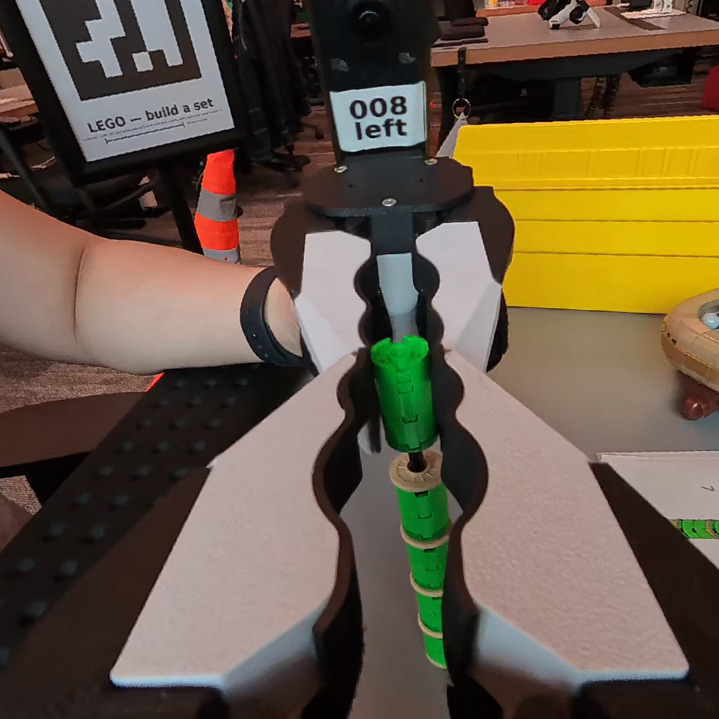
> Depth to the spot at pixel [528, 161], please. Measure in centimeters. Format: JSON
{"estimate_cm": 57.6}
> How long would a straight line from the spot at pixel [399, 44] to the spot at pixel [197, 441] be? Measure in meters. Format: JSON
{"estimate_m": 0.229}
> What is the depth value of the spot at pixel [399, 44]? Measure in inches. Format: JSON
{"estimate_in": 8.6}
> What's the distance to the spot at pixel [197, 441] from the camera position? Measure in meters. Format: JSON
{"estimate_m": 0.332}
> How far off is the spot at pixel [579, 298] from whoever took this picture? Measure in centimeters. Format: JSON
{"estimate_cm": 43.4}
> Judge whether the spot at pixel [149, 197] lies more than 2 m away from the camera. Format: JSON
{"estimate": true}
